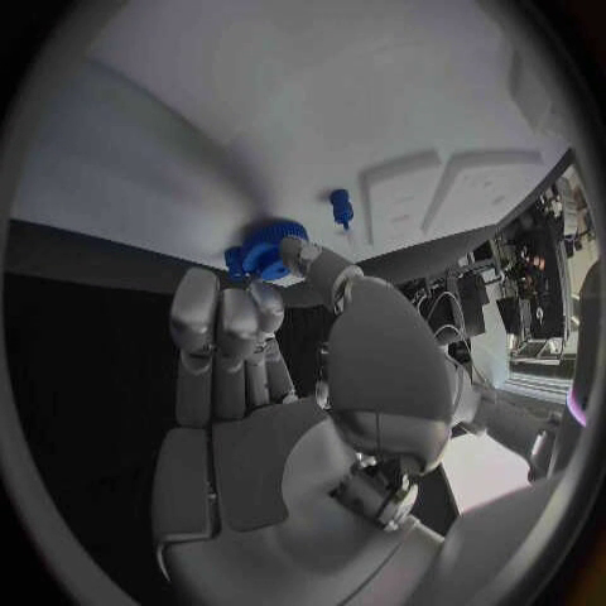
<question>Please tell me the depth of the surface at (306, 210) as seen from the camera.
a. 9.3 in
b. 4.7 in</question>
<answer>b</answer>
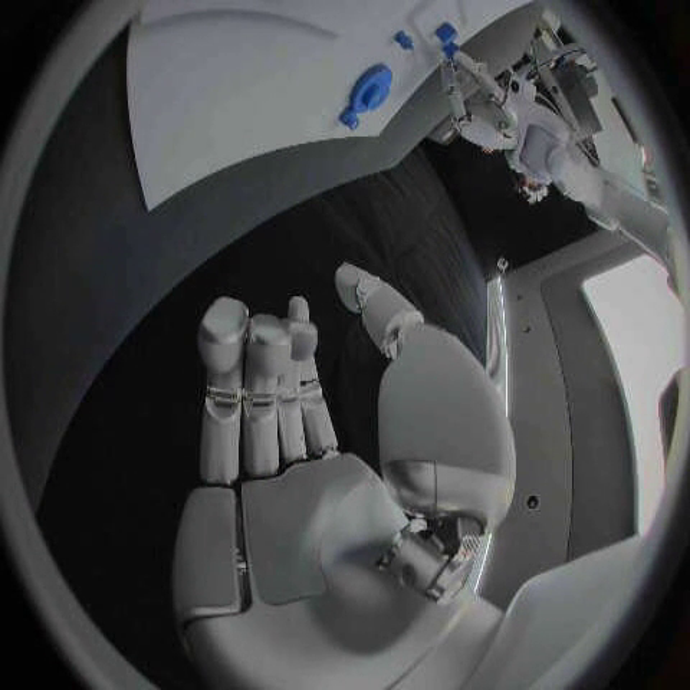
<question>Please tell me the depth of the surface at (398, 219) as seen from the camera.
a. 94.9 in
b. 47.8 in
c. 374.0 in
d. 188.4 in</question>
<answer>b</answer>
